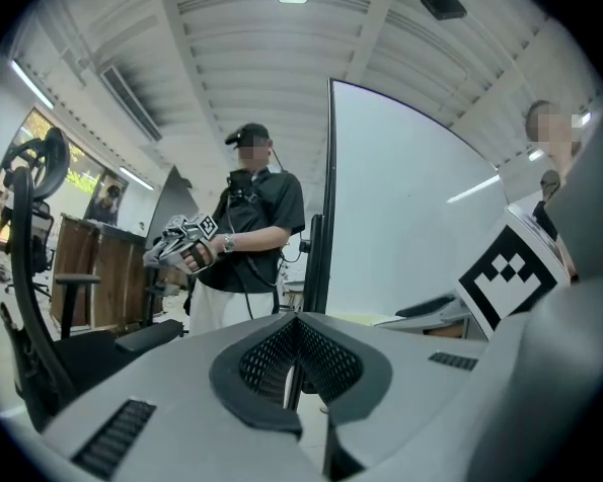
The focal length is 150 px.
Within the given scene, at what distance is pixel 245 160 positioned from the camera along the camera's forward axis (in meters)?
0.662

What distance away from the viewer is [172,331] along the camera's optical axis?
1.223ft

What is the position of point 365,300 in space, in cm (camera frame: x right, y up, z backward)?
(12.1, -11.3, -27.0)

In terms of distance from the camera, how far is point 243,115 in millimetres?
1830

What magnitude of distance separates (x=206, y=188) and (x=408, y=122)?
4790 millimetres

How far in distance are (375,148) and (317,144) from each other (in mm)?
2428

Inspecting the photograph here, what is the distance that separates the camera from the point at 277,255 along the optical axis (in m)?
0.620

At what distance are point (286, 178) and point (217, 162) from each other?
305.0 centimetres

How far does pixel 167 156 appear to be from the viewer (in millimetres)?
2432

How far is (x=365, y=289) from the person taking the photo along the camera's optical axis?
274mm

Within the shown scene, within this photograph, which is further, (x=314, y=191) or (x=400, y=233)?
(x=314, y=191)

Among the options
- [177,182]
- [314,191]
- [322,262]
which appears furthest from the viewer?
[314,191]

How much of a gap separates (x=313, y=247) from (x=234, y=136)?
0.744 m

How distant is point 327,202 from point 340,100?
394 mm

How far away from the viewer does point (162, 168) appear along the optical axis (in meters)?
2.703

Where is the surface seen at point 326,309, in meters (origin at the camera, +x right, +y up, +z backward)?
(0.045, -0.120, -0.255)

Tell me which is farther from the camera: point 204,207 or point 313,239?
point 204,207

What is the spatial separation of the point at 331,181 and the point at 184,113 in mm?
2826

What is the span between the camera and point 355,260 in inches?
11.09

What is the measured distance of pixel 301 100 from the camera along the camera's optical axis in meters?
1.564

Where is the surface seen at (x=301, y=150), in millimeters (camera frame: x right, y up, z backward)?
(7, 1648, -2520)

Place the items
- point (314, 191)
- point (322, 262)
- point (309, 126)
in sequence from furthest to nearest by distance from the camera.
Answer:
point (314, 191) → point (309, 126) → point (322, 262)

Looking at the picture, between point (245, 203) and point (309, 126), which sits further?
point (309, 126)
